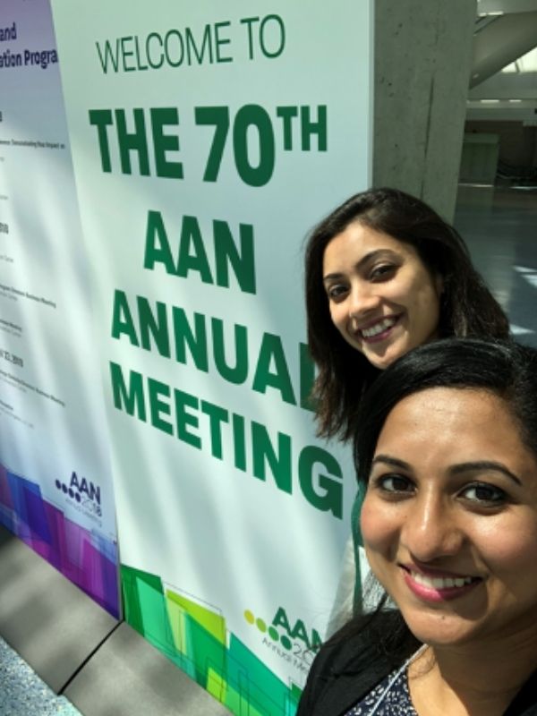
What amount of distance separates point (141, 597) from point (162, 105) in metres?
1.56

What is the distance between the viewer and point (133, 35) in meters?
1.60

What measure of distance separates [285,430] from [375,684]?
0.75 metres

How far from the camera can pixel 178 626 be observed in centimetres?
222

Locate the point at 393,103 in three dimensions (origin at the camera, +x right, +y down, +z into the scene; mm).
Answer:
(224, -456, 1268)

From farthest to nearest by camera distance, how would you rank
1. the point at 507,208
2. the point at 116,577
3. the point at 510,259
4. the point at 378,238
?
the point at 507,208, the point at 510,259, the point at 116,577, the point at 378,238

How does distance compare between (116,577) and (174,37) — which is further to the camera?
(116,577)

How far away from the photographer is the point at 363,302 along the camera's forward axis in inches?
44.9

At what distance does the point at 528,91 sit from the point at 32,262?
16174mm

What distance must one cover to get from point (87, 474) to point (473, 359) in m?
1.88

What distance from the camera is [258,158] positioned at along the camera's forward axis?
4.74 feet

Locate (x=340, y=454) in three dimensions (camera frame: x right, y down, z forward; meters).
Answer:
(0.15, 0.20, 1.50)

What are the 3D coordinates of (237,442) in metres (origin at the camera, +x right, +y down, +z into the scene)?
(-0.08, 0.21, 1.76)

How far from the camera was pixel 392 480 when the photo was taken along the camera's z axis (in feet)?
2.48

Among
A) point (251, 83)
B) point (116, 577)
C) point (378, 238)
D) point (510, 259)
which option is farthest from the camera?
point (510, 259)

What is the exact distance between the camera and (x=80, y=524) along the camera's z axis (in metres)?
2.50

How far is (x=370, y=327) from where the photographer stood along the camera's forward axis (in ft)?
3.80

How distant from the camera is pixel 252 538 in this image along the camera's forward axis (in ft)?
5.93

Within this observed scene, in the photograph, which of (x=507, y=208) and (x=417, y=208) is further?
(x=507, y=208)

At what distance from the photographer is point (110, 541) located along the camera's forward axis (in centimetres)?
239

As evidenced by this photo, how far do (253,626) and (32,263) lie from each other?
1306mm

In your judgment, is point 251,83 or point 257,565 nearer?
point 251,83

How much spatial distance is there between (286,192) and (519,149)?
1932cm
